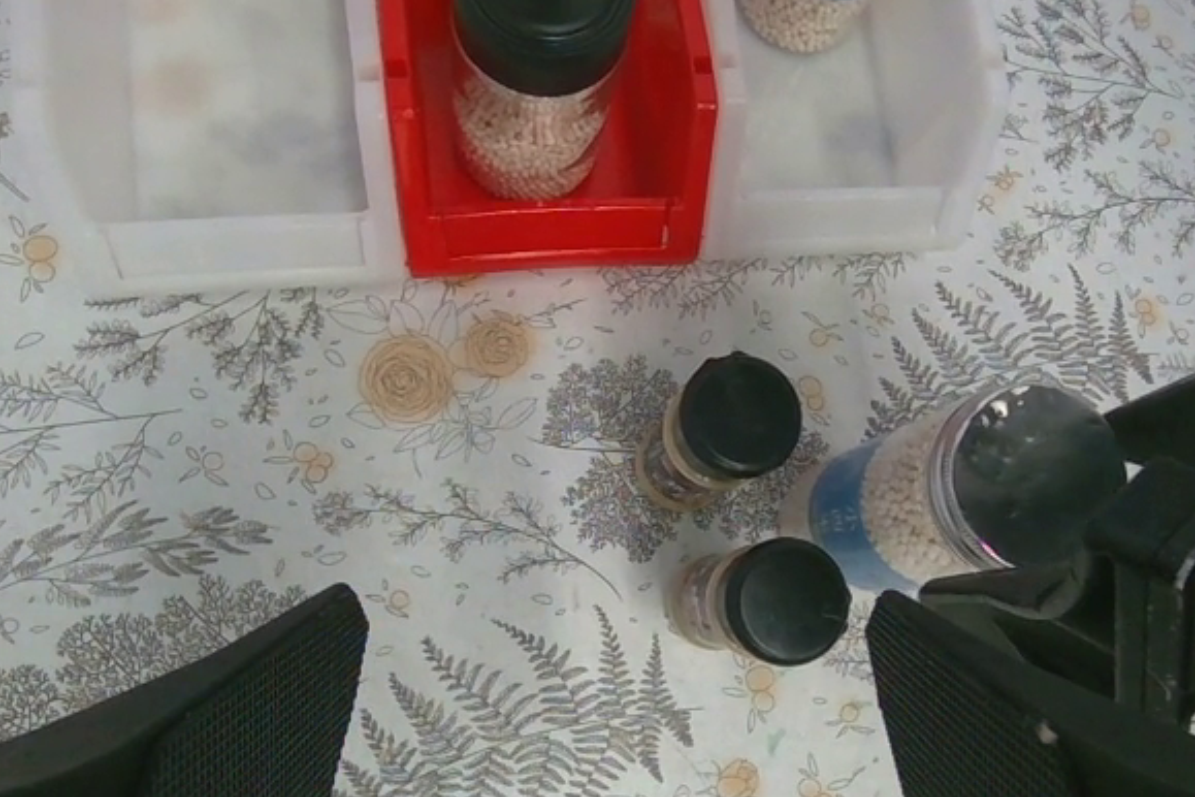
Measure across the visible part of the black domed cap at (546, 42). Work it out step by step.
Physical size ≈ 5.4 cm
Edge pixels: (461, 42), (624, 42)
Apparent size = 624 - 461 = 163 px
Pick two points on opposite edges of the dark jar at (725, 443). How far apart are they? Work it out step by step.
Physical size ≈ 3.7 cm
Edge pixels: (673, 398), (761, 474)
Apparent size = √((761 - 673)² + (474 - 398)²) = 116 px
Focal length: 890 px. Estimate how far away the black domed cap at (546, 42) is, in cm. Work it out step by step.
Distance = focal length × physical size / apparent size = 890 × 5.4 / 163 = 29.5 cm
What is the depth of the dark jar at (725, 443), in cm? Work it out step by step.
Distance = focal length × physical size / apparent size = 890 × 3.7 / 116 = 28.4 cm
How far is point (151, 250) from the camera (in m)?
0.330
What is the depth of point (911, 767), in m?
0.128
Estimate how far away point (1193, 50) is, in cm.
46.5
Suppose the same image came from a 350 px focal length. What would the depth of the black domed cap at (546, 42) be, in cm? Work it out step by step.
Distance = focal length × physical size / apparent size = 350 × 5.4 / 163 = 11.6 cm
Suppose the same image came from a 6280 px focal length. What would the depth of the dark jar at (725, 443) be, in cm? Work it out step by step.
Distance = focal length × physical size / apparent size = 6280 × 3.7 / 116 = 200.3 cm
